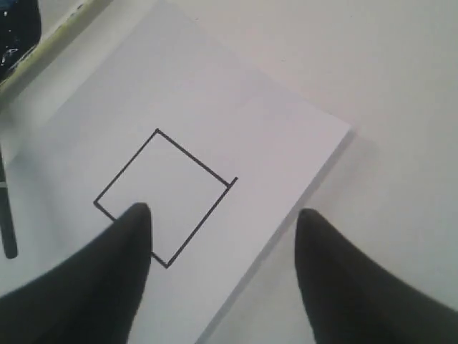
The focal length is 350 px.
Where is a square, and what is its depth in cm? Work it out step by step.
Position in the image: (166, 194)
Opposite edges: (127, 163), (203, 224)
Span in pixels = sqrt((203 - 127)^2 + (224 - 163)^2) = 97 px
Actual span ≈ 8.6 cm
Distance = focal length * actual span / span in pixels = 350 * 8.6 / 97 = 31.0 cm
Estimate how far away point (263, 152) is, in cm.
30.7
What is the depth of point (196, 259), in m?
0.279
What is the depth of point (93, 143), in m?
0.317
